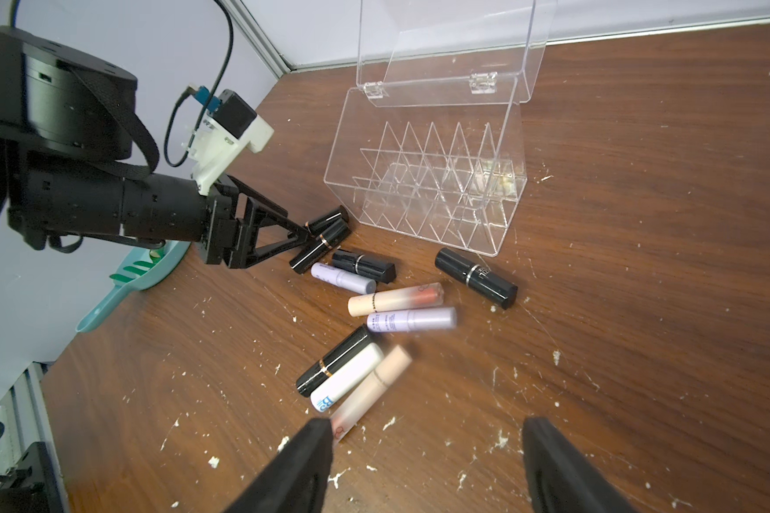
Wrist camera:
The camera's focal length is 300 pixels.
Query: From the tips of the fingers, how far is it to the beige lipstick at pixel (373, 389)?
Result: 6.5 inches
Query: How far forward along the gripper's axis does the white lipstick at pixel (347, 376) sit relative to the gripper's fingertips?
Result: 5.1 inches
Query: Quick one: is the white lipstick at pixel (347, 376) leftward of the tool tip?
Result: yes
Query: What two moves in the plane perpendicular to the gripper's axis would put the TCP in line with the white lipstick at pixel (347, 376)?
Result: left: 2.4 inches, down: 4.5 inches
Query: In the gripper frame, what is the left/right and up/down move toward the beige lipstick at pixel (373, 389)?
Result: left: 1.4 inches, down: 4.4 inches
